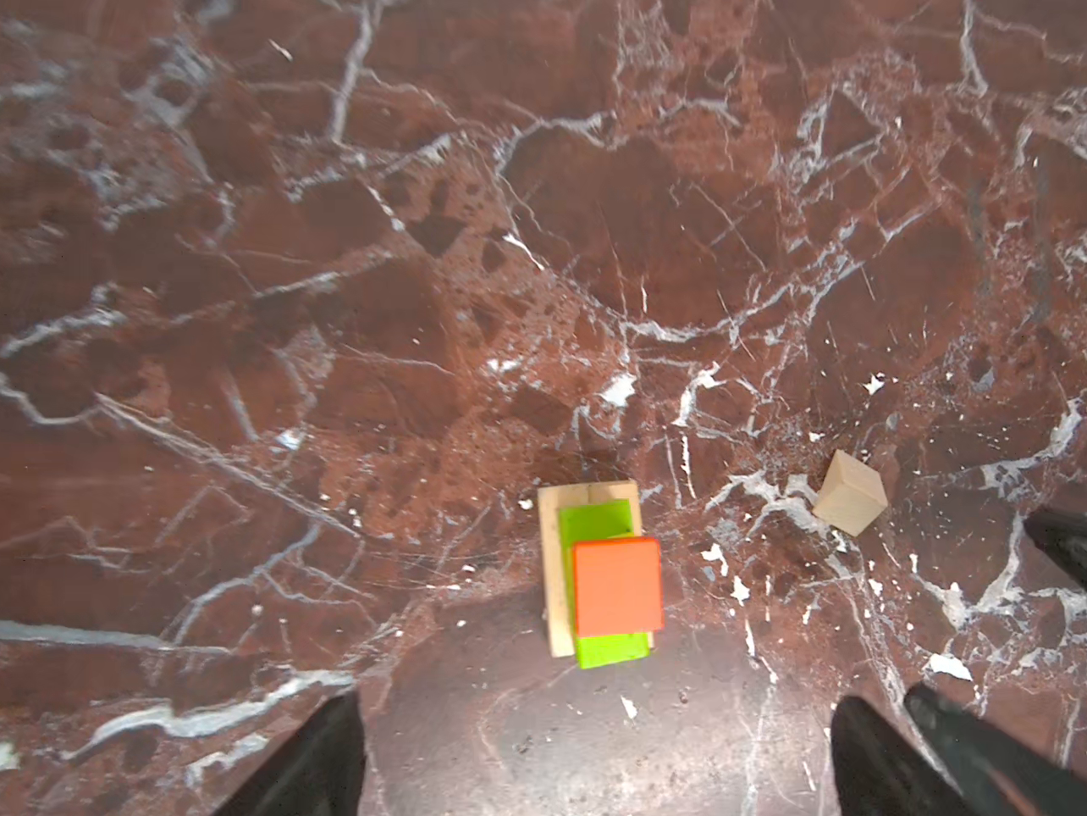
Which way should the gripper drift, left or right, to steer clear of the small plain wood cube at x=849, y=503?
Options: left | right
left
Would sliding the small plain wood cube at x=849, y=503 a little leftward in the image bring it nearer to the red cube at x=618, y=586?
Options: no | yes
yes
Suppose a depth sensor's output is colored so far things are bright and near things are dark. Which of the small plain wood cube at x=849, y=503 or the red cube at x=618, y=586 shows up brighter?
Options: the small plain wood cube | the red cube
the small plain wood cube
